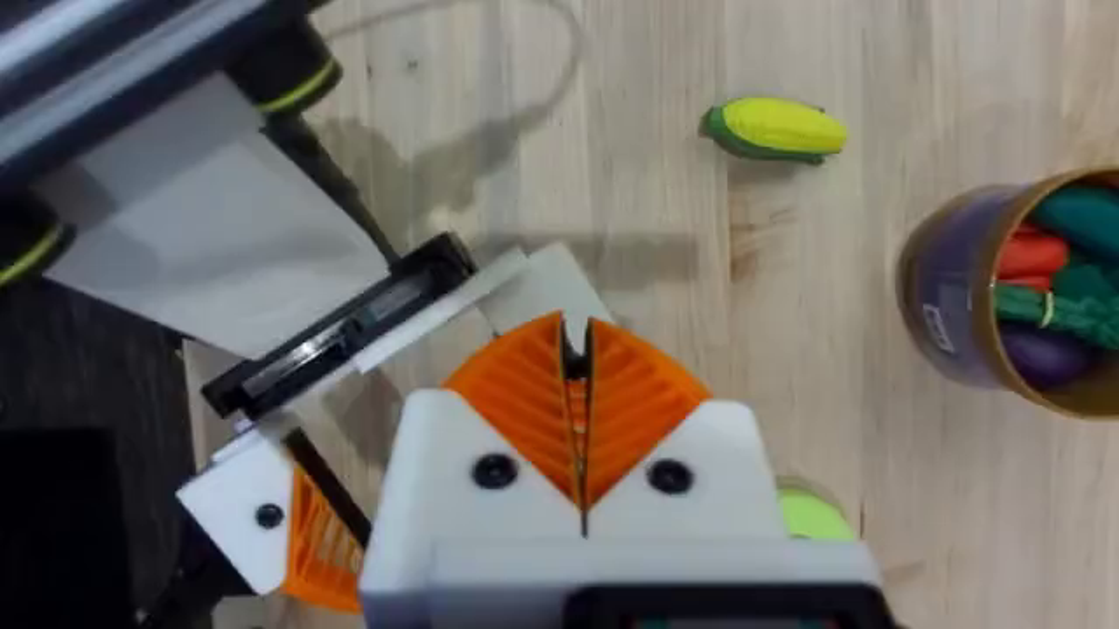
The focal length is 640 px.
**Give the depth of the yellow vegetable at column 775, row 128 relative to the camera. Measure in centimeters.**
It's 39.2 cm away.

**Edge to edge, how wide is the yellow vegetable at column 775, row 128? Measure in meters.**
It's about 0.037 m across.

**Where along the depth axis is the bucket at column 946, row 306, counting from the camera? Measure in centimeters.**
Approximately 37.7 cm.

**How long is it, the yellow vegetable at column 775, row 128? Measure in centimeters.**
9.0 cm or so.

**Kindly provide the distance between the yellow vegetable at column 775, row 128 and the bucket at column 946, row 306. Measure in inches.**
5.8 in or so.

